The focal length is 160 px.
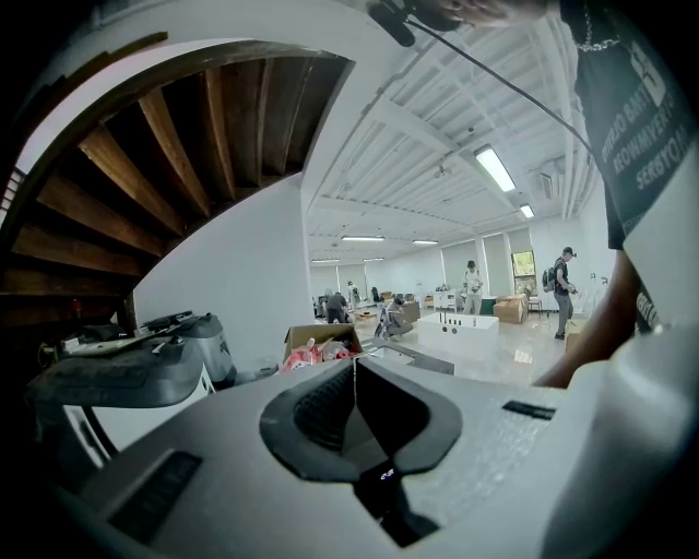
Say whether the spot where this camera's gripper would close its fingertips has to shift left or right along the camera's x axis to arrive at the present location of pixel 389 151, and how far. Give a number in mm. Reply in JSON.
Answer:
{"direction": "right", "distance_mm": 418}

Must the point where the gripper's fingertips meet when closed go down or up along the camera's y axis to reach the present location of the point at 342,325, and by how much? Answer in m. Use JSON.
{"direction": "down", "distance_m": 0.362}

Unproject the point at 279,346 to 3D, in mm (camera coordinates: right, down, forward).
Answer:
(-723, 690, 1508)

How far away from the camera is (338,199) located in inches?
102.92

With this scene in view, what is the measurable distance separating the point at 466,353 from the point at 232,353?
3135mm

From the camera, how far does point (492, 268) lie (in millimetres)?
4372

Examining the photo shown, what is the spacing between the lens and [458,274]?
4.766 m

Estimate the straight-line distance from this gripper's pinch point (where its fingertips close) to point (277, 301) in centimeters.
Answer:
161.0

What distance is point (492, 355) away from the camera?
2.053m

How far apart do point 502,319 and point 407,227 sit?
11.626ft

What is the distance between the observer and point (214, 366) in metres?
0.805

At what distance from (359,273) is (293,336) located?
184.44 inches

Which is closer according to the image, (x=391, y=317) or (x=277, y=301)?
(x=277, y=301)

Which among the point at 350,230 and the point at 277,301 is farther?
the point at 350,230

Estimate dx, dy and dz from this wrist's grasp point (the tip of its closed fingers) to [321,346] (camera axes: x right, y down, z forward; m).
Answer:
(-0.227, 0.457, 1.050)

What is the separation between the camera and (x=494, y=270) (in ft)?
14.179

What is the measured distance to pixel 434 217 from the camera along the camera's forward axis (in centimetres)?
354.8

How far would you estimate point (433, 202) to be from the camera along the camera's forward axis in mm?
2927

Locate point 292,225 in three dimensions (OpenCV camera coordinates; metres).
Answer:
(-0.627, -0.559, 1.655)

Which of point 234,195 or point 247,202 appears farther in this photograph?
point 247,202

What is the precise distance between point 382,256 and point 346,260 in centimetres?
127.1

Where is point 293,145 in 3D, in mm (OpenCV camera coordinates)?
(-549, -1256, 1271)

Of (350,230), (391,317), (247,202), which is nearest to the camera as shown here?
(247,202)

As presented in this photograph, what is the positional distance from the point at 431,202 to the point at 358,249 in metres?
2.573

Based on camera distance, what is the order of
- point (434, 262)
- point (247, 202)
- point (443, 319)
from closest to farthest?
point (247, 202) < point (443, 319) < point (434, 262)

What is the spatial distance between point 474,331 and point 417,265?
137.06 inches

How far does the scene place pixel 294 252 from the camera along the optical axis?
1660 mm
